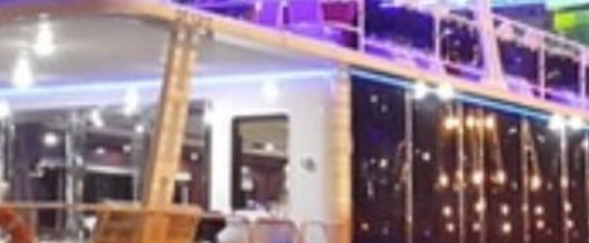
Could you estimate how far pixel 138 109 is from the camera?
1706 centimetres

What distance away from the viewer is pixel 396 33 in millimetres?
16836

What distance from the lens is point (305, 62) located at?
1523 centimetres

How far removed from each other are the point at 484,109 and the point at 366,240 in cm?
273

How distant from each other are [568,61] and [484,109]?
3.04 metres

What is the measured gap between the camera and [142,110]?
1707 centimetres

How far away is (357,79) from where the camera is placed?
1570 centimetres

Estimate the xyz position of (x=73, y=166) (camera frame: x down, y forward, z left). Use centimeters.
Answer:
(45, 1742, 221)

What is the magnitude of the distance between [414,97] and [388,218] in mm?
1246

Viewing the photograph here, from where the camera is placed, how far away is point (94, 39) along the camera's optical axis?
45.8ft

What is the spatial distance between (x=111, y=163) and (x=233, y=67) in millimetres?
2603

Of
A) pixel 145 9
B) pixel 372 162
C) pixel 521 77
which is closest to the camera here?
pixel 145 9

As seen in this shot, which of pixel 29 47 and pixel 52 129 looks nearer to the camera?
pixel 29 47

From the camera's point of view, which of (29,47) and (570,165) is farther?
(570,165)

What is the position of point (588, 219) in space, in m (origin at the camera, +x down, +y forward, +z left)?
(1.15, 20.09, -3.44)

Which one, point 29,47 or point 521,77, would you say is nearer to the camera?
point 29,47

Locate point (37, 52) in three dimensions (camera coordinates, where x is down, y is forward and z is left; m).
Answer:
(-0.59, 14.74, 2.17)

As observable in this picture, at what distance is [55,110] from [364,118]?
3.37 metres

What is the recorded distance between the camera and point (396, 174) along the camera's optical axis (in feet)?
53.5

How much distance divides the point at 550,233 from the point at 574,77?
2359 mm

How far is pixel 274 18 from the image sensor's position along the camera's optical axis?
53.4ft

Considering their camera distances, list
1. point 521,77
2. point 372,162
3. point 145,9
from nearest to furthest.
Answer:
point 145,9, point 372,162, point 521,77

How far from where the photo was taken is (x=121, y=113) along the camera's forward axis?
17239 mm
